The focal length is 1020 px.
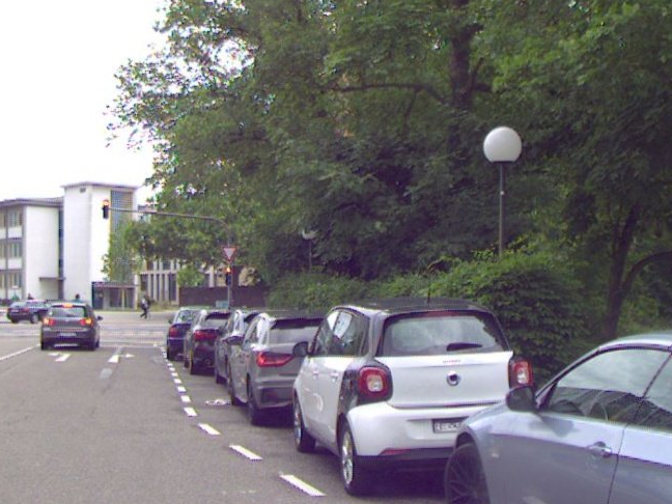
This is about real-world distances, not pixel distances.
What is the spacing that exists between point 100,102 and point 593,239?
2135 cm

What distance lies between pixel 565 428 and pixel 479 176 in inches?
672

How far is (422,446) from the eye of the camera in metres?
8.04

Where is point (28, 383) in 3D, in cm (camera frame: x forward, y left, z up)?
(1733, 537, -219)

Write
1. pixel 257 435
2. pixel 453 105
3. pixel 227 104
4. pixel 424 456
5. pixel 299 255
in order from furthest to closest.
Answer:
pixel 299 255
pixel 227 104
pixel 453 105
pixel 257 435
pixel 424 456

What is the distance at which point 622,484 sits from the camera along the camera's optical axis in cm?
477

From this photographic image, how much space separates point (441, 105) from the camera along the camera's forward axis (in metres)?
22.6

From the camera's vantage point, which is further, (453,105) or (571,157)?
(453,105)

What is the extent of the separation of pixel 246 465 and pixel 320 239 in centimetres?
1106

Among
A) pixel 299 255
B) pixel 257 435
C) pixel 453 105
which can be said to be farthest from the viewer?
pixel 299 255

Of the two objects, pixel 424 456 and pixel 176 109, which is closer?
pixel 424 456

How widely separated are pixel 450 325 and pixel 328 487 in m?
1.59

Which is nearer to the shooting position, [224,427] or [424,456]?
[424,456]

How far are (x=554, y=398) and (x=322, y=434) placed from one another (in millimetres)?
3632

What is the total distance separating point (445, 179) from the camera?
22161mm

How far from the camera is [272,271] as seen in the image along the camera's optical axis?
33342 millimetres

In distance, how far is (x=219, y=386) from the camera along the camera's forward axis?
17744 mm

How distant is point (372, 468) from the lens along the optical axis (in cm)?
812

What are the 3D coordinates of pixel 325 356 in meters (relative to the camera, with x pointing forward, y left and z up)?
(9.12, 0.12, -0.90)

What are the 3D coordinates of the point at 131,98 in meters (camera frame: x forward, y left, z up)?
(37.52, 7.62, 5.45)

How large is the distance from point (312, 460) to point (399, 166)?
14596 mm

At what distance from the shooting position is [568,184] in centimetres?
1820

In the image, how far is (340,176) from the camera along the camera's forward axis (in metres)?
19.3
